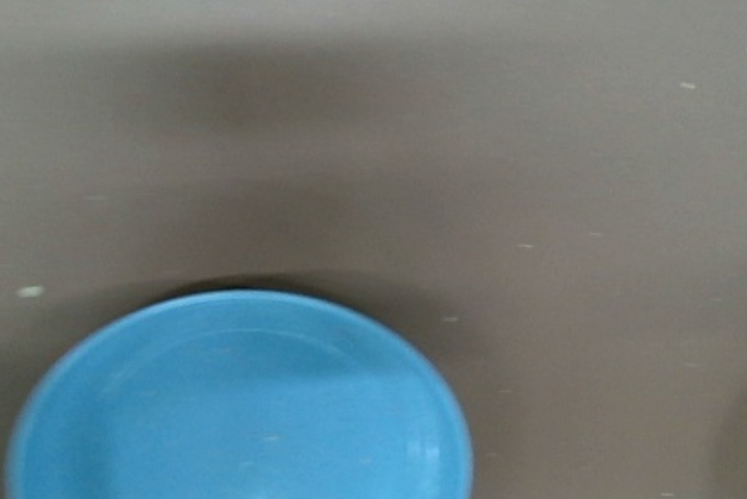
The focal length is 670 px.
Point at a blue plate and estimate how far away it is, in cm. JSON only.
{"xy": [252, 456], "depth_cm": 31.2}
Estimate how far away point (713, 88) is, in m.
0.272
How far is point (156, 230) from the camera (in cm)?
27.3
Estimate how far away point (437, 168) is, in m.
0.274
